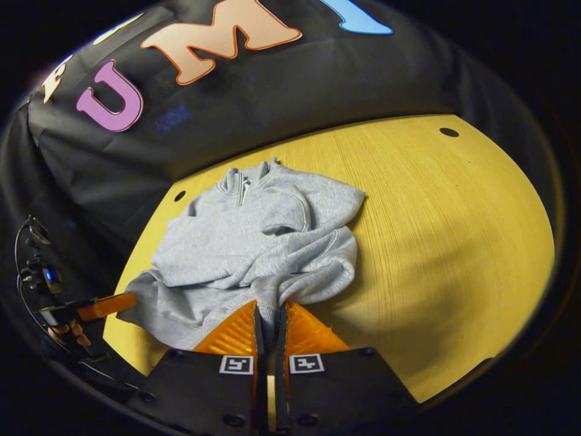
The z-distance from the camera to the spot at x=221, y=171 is 59.5 cm.
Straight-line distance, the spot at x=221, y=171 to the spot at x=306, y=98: 37.0 cm.
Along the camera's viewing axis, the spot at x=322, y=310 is 21.6 cm out.
